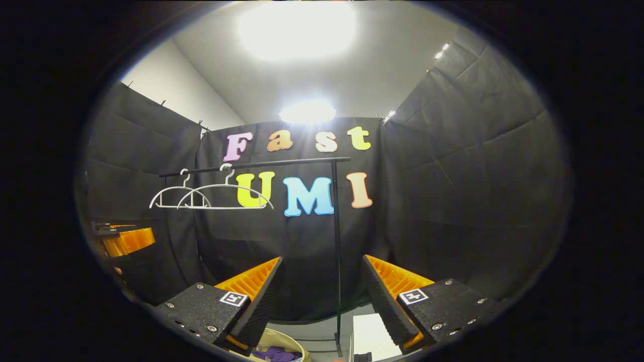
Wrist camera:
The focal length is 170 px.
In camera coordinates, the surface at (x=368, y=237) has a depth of 1.02 m.
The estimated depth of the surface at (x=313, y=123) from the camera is 1.37 m.
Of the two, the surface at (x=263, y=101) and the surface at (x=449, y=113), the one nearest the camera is the surface at (x=449, y=113).
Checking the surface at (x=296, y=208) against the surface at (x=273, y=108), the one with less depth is the surface at (x=296, y=208).
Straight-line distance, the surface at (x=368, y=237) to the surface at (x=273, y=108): 3.05 m.
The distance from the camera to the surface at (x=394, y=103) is 2.57 m.
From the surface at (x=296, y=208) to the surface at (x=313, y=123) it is 0.89 m.
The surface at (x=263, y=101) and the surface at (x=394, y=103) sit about 2.53 m from each other.
